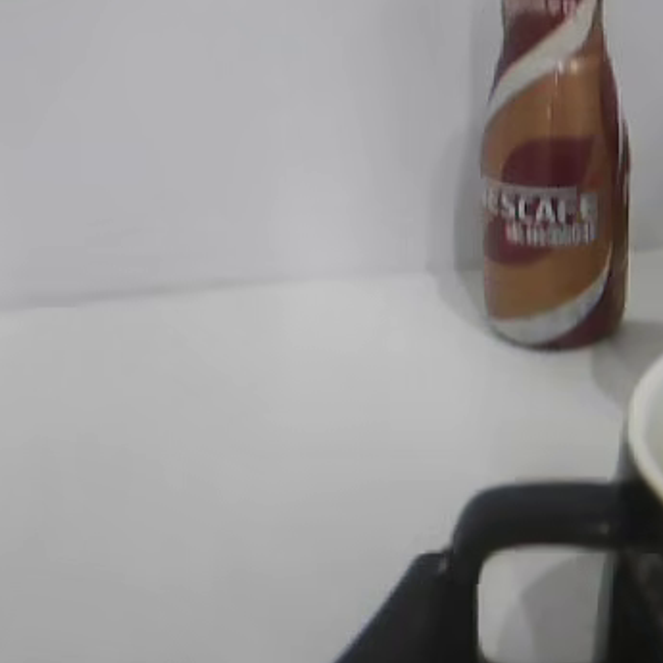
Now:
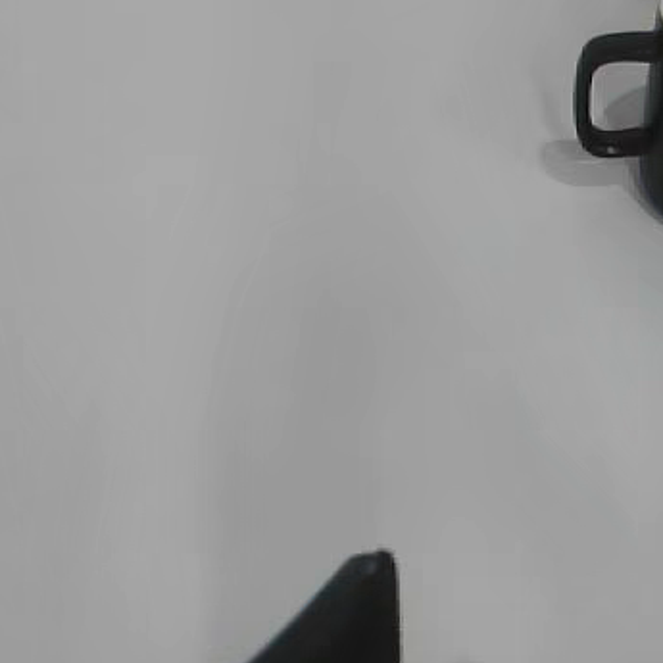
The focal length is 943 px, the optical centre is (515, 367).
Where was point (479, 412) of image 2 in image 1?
out of view
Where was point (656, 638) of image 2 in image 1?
out of view
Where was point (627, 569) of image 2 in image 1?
out of view
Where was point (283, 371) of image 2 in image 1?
out of view
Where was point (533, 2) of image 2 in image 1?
[423, 398]
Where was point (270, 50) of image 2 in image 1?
out of view
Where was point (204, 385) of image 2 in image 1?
out of view
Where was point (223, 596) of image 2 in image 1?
out of view
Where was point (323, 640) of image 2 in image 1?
on the gripper
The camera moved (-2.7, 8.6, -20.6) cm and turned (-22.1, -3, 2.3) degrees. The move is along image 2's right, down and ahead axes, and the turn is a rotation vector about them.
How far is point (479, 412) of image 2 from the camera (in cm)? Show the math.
In image 1: out of view, so can't triangulate
Estimated depth ≈ 34.7 cm
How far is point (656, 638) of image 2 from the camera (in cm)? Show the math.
In image 1: out of view, so can't triangulate
Estimated depth ≈ 28.7 cm
